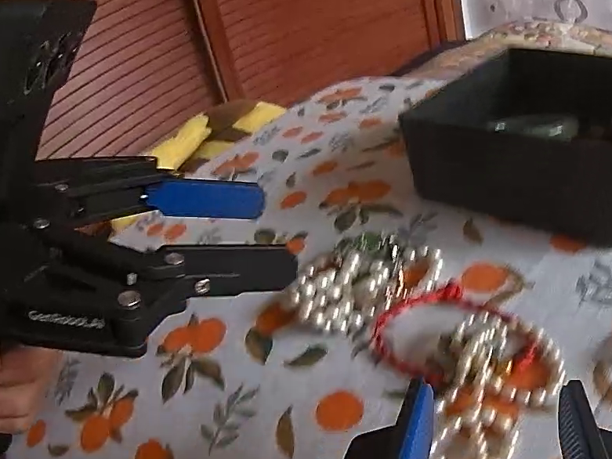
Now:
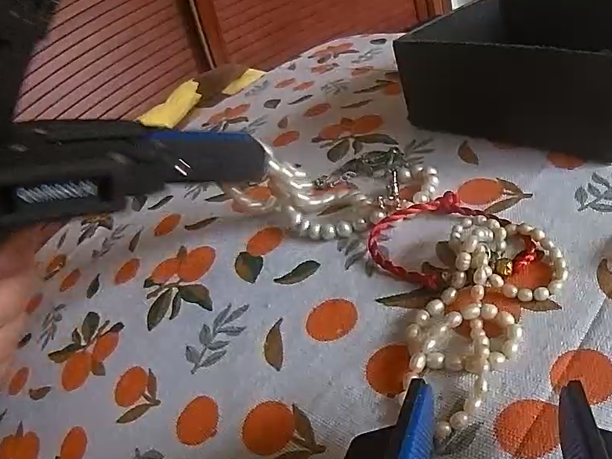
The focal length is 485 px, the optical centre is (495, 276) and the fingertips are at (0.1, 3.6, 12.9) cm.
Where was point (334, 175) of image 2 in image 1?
[340, 248]
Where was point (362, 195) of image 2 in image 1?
[369, 278]
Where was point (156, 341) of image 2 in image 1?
[171, 415]
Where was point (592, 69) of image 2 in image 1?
[596, 160]
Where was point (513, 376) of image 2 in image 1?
out of view
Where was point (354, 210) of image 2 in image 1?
[361, 296]
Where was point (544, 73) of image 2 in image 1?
[549, 161]
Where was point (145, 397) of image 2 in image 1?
out of view
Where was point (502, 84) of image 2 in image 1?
[507, 167]
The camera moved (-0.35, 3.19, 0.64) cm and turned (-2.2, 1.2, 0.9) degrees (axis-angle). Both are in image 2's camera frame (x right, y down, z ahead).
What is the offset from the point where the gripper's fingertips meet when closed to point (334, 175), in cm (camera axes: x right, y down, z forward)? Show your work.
Same point in image 1: (340, 248)
Lens distortion: too large to triangulate
Depth ≈ 25.1 cm
Right of the camera ≈ -8.9 cm
Down from the camera ≈ -5.5 cm
Offset = (right, down, depth) - fingertips = (-8.9, -5.5, 25.1) - (0.1, 3.6, 12.9) = (-9.0, -9.1, 12.2) cm
Between the fingers? no
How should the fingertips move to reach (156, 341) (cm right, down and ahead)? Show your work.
Same point in image 1: (171, 415)
Lens distortion: too large to triangulate
Depth ≈ 17.7 cm
Right of the camera ≈ -15.3 cm
Down from the camera ≈ 3.0 cm
Offset = (right, down, depth) - fingertips = (-15.3, 3.0, 17.7) - (0.1, 3.6, 12.9) = (-15.4, -0.6, 4.8) cm
Between the fingers? no
